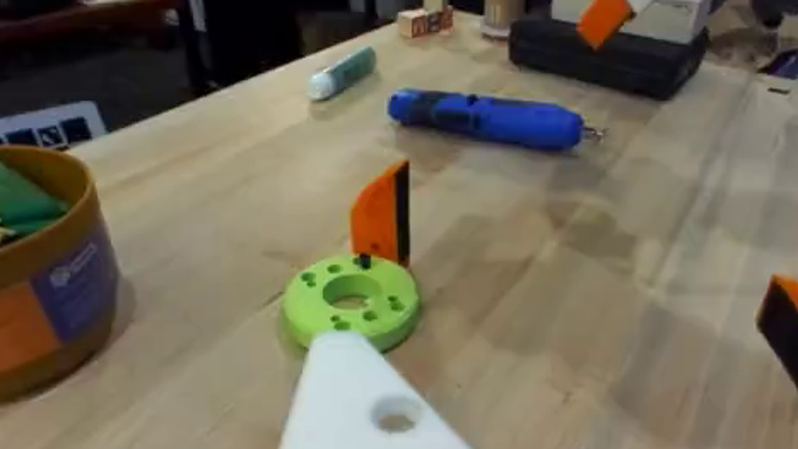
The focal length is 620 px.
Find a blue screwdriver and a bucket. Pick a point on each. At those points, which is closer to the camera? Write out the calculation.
Blue screwdriver: at (484, 116), depth ≈ 63.1 cm
Bucket: at (11, 292), depth ≈ 31.6 cm
Compare the depths: 31.6 < 63.1
Closer: bucket
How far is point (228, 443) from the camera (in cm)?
33.7
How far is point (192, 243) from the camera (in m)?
0.483
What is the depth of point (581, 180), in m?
0.597
